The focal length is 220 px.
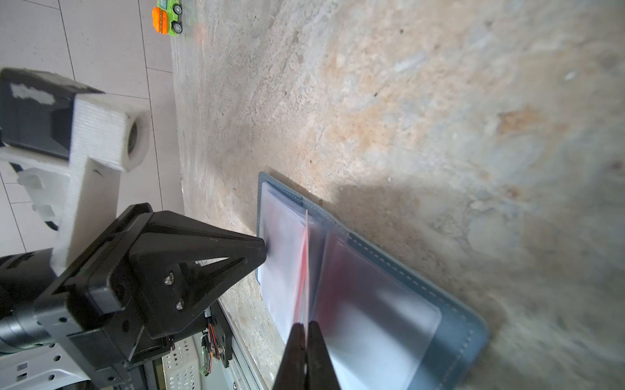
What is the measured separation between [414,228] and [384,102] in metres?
0.051

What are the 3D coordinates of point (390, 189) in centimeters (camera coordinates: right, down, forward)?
(3.9, -0.8, 9.5)

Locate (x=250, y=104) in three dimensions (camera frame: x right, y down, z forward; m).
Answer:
(-0.045, -0.087, 0.193)

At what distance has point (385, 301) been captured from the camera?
0.320ft

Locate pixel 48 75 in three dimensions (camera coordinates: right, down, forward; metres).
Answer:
(-0.118, -0.060, 0.103)

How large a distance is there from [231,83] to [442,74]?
0.665ft

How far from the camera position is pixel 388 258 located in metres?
0.096

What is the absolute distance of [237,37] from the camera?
19.8cm

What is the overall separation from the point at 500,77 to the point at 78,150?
0.166m

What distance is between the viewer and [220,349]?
330 millimetres

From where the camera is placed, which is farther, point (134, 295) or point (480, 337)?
point (134, 295)

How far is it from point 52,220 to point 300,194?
0.142 m

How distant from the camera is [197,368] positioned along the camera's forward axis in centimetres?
61.0

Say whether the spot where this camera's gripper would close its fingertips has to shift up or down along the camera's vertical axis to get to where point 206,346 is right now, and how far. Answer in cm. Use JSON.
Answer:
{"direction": "down", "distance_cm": 16.7}

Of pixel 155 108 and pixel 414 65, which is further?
pixel 155 108

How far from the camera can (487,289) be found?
7.2cm

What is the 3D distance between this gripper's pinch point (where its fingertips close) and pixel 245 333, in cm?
22.0

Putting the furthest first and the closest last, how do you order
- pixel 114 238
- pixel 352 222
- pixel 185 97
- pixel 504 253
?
1. pixel 185 97
2. pixel 114 238
3. pixel 352 222
4. pixel 504 253

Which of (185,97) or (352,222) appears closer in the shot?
(352,222)

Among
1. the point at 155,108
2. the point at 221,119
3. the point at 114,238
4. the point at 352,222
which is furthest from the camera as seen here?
the point at 155,108

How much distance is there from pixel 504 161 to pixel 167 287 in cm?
17.0

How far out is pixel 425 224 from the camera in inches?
3.34

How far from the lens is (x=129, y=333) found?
12.3 cm

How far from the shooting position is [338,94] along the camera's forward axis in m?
0.112

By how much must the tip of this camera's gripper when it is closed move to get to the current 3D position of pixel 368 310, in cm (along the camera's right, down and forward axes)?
(3.3, -0.6, 1.0)

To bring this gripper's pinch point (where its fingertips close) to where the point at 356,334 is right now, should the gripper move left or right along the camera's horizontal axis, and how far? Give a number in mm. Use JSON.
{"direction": "right", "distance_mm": 29}
